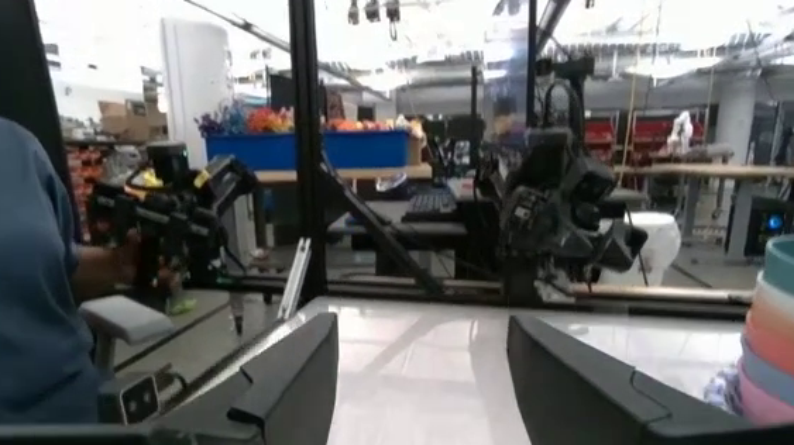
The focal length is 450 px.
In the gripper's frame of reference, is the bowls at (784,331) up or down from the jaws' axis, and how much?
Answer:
Down: 10cm.
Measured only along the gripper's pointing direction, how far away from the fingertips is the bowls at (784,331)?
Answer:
17cm.
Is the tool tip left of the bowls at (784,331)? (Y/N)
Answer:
Y.
